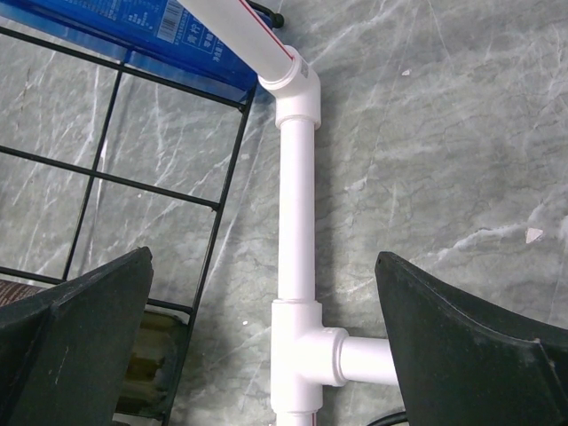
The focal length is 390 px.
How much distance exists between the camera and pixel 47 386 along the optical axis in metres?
0.08

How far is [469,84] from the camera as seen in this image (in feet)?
0.81

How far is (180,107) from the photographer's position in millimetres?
382

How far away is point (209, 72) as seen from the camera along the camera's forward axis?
28.9 centimetres

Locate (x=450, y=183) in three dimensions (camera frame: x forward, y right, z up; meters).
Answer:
(0.243, 0.104, 0.019)

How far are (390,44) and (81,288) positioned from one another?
0.27 meters

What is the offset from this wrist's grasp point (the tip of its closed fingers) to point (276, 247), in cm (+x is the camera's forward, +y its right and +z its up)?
(14.9, 0.3, -0.8)

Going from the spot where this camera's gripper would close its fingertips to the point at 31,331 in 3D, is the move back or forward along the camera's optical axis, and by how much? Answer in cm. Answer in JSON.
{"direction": "back", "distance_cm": 7.6}

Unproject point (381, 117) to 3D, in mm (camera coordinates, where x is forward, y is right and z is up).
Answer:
(274, 69, 68)

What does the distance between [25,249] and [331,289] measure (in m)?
0.42

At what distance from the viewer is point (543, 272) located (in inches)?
8.29

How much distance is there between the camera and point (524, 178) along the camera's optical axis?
22.3cm

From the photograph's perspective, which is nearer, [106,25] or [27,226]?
[106,25]

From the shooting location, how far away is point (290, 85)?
0.868 feet

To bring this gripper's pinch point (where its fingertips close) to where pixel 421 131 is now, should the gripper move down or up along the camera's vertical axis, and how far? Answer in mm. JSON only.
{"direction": "up", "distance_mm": 72}

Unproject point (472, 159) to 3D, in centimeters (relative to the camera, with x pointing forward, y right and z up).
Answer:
(23.9, 11.6, 3.3)

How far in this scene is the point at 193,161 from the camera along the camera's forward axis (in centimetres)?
35.9

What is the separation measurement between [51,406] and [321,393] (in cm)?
19.0

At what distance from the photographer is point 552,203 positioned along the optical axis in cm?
21.4

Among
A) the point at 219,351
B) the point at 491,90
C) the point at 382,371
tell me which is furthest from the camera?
the point at 219,351

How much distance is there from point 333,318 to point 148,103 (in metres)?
0.30

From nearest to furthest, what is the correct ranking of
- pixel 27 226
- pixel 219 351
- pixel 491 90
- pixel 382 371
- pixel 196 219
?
pixel 382 371 → pixel 491 90 → pixel 219 351 → pixel 196 219 → pixel 27 226

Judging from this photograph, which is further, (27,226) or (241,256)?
(27,226)

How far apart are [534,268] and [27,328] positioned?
0.768ft

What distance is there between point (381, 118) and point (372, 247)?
0.09 metres

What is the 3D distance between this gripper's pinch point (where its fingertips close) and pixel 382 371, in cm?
11.7
